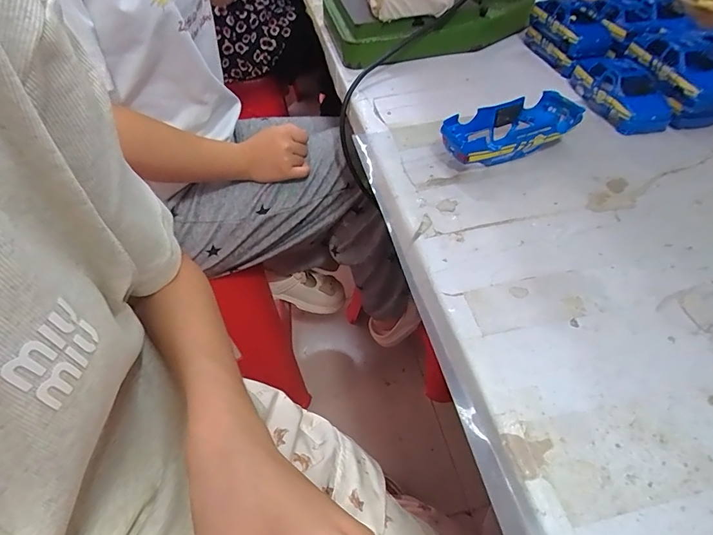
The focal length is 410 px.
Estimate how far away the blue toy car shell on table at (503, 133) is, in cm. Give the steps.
Edges: (444, 146), (584, 110)
Real size ≈ 14.2 cm
Apparent size = √((584 − 444)² + (146 − 110)²) = 145 px
Depth = focal length × real size ÷ apparent size = 410 × 14.2 ÷ 145 = 40.2 cm
